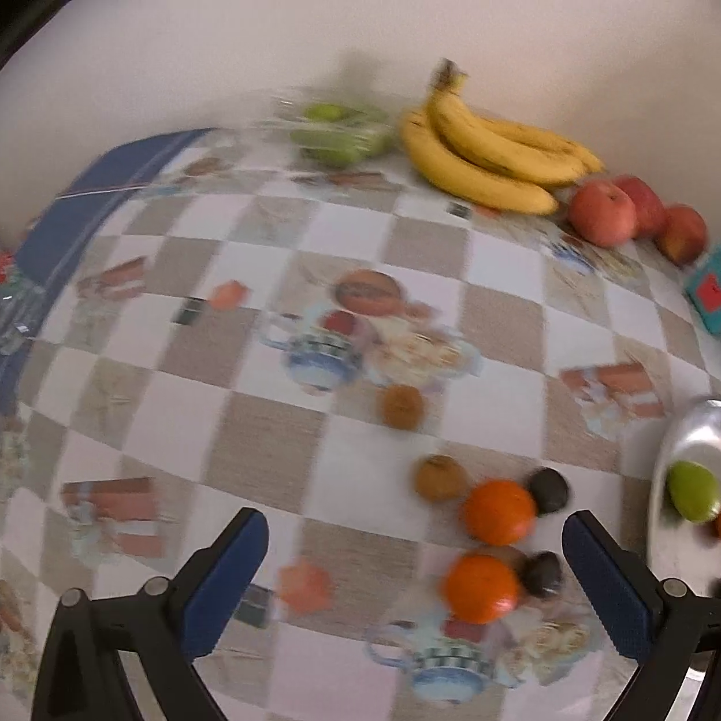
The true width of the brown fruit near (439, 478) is 0.028 m.
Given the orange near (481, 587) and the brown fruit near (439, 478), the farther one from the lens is the brown fruit.
